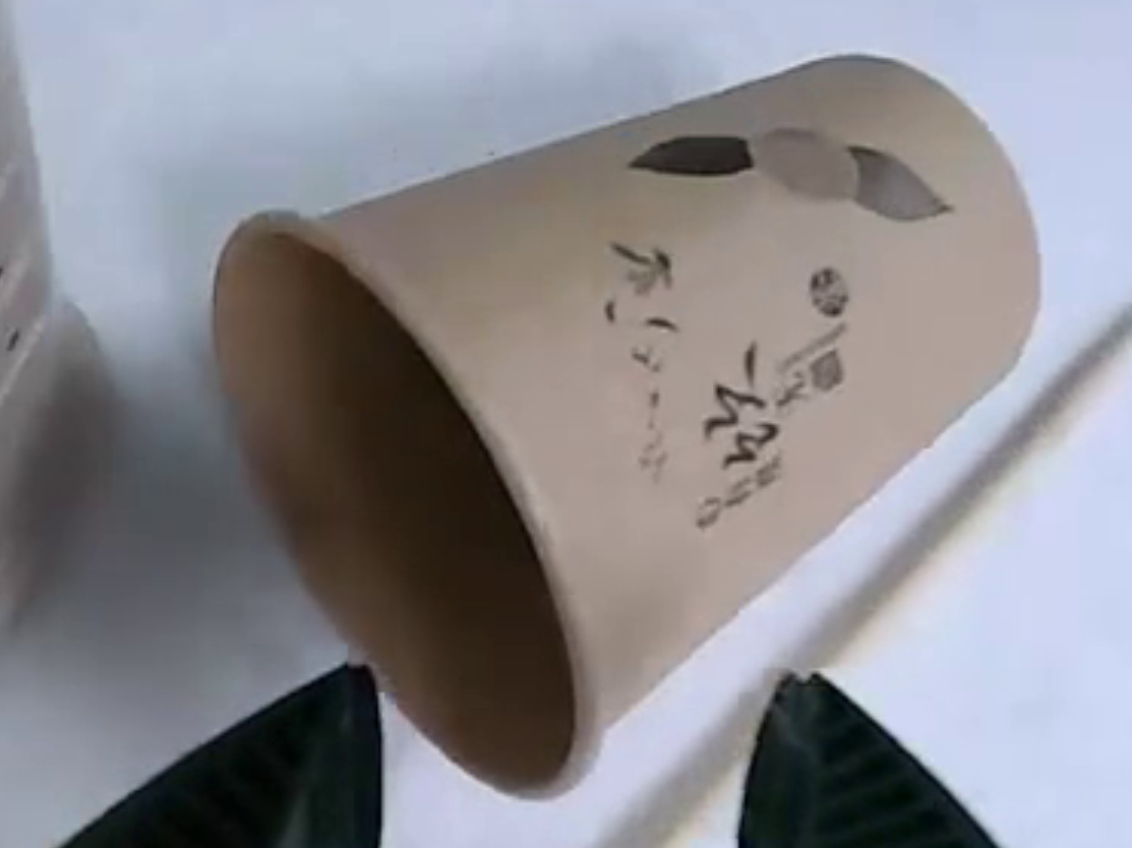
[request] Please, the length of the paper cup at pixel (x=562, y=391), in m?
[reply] approx. 0.099 metres
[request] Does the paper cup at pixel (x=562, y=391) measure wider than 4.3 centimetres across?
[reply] yes
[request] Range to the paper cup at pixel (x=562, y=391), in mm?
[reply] approx. 131 millimetres
